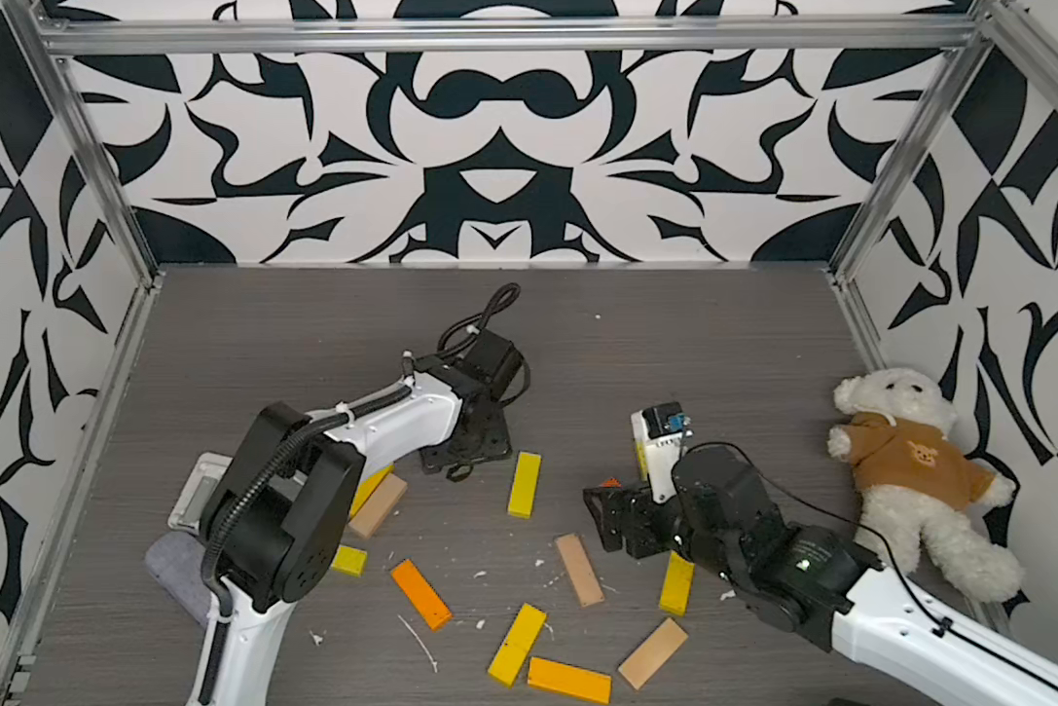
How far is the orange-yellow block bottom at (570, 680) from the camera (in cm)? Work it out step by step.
Actual span ≈ 9.3 cm
Edges: (529, 669), (611, 690)
Span in the image = √((611 − 529)² + (690 − 669)²) = 85 px
Focal length ≈ 740 px
Depth = focal length × actual span / span in the image = 740 × 9.3 / 85 = 81.0 cm
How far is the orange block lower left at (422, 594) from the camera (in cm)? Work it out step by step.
Actual span ≈ 9.5 cm
Edges: (397, 561), (446, 626)
Span in the image = √((446 − 397)² + (626 − 561)²) = 81 px
Depth = focal length × actual span / span in the image = 740 × 9.5 / 81 = 86.8 cm
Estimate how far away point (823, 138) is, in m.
1.095
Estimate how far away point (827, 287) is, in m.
1.241
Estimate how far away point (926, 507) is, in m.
0.900
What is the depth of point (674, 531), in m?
0.687
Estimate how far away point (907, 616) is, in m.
0.522
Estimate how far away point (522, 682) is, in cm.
82.4
